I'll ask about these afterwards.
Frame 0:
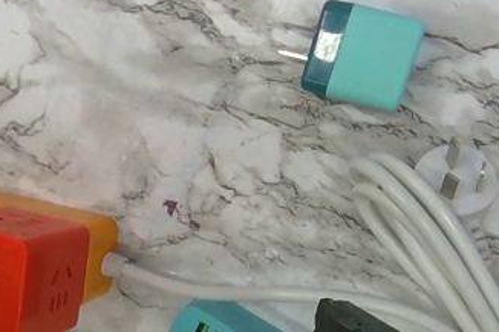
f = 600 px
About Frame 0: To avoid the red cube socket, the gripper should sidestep right.
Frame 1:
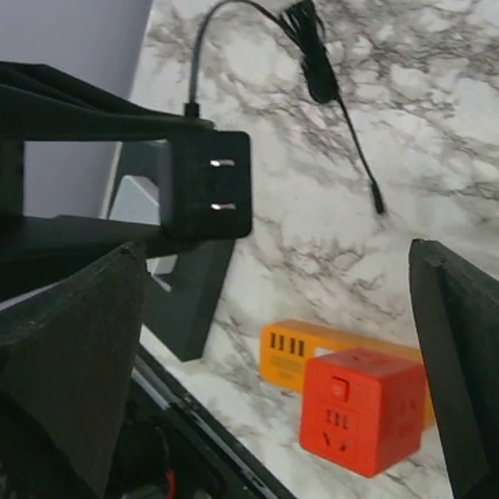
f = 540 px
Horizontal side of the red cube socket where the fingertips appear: left
